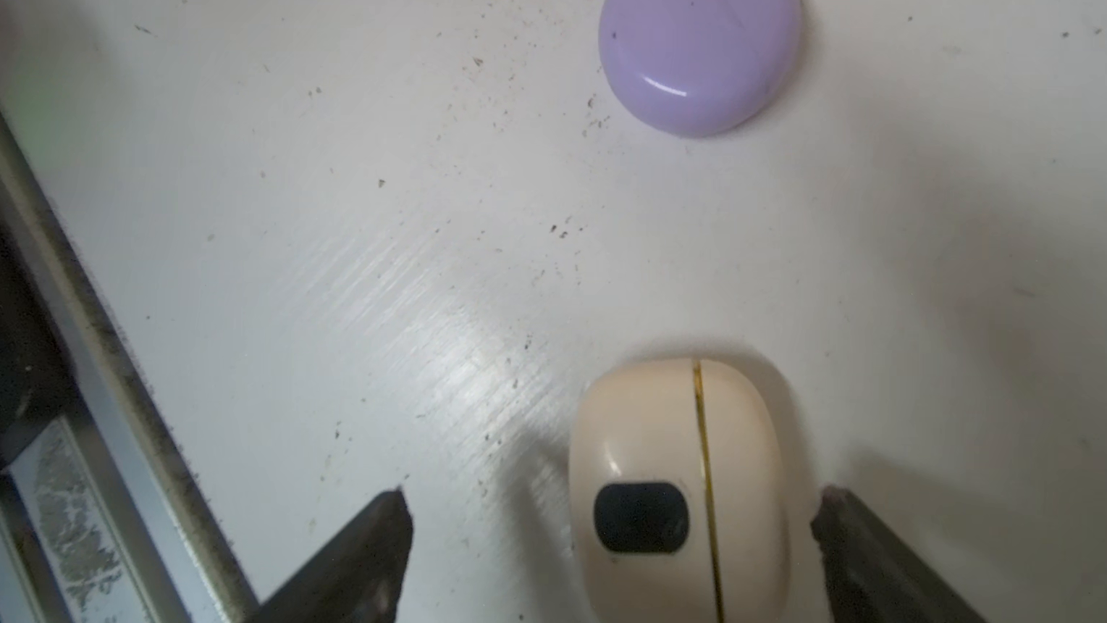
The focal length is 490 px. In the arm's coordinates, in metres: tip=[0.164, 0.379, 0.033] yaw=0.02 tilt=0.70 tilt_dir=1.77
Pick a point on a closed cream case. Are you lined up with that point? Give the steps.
Closed cream case: pixel (683, 423)
Going straight down, the gripper lands at: (609, 514)
Gap right in the picture ≈ 0.015 m
Gap up in the picture ≈ 0.016 m
Picture right, in the arm's axes = (cos(yaw), sin(yaw)) = (cos(0.02), sin(0.02)) = (1.000, 0.020)
Picture up, in the arm's axes = (-sin(yaw), cos(yaw)) = (-0.020, 1.000)
Move = gap right × picture right + gap up × picture up = 0.015 × (1.000, 0.020) + 0.016 × (-0.020, 1.000) = (0.015, 0.016) m
Target = tip + move = (0.164, 0.379) + (0.015, 0.016) = (0.179, 0.395) m
Distance to move = √(0.015² + 0.016²) = 0.022 m
Lined up (within 0.02 m)? 0.022 ≥ 0.02, so no
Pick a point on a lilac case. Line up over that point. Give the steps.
Lilac case: pixel (700, 32)
Going straight down, the gripper lands at: (609, 514)
Gap right in the picture ≈ 0.022 m
Gap up in the picture ≈ 0.097 m
Picture right, in the arm's axes = (cos(yaw), sin(yaw)) = (cos(0.02), sin(0.02)) = (1.000, 0.020)
Picture up, in the arm's axes = (-sin(yaw), cos(yaw)) = (-0.020, 1.000)
Move = gap right × picture right + gap up × picture up = 0.022 × (1.000, 0.020) + 0.097 × (-0.020, 1.000) = (0.020, 0.097) m
Target = tip + move = (0.164, 0.379) + (0.020, 0.097) = (0.184, 0.476) m
Distance to move = √(0.020² + 0.097²) = 0.099 m
Lined up before moving (within 0.02 m)? 0.099 ≥ 0.02, so no
